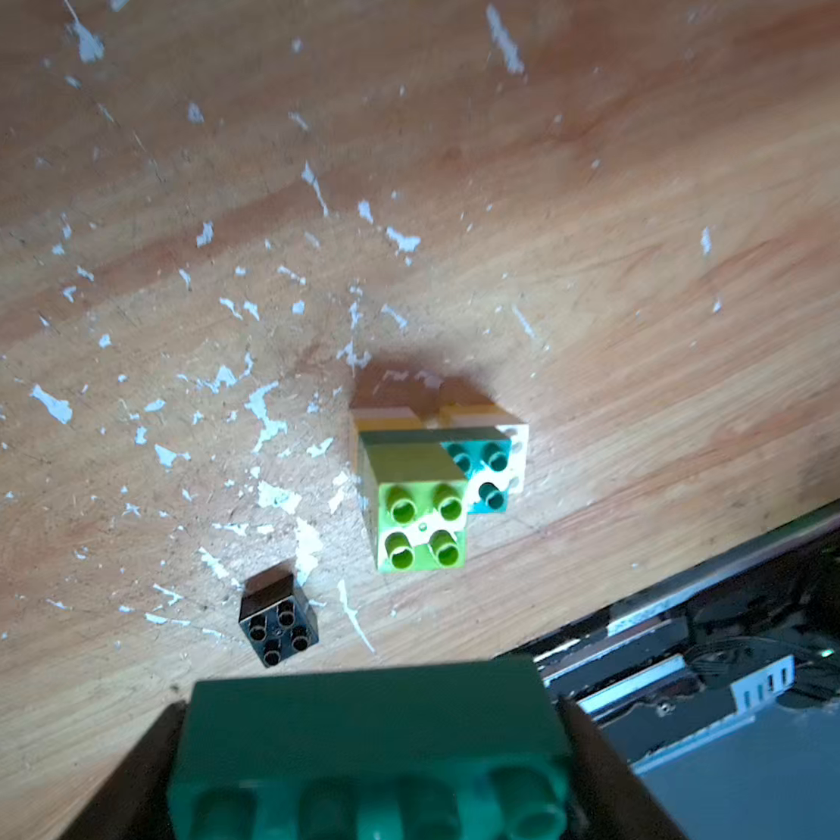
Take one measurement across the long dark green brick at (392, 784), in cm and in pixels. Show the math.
Real size ~ 6.1 cm
Opposite edges: (170, 784), (569, 784)
Apparent size = 569 - 170 = 399 px
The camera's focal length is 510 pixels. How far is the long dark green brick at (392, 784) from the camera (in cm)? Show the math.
Depth = focal length * real size / apparent size = 510 * 6.1 / 399 = 7.8 cm
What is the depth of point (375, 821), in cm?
7.9
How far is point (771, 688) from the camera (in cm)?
36.3
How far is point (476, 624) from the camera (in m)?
0.31
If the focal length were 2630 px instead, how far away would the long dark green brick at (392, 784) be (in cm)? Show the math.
Depth = focal length * real size / apparent size = 2630 * 6.1 / 399 = 40.2 cm
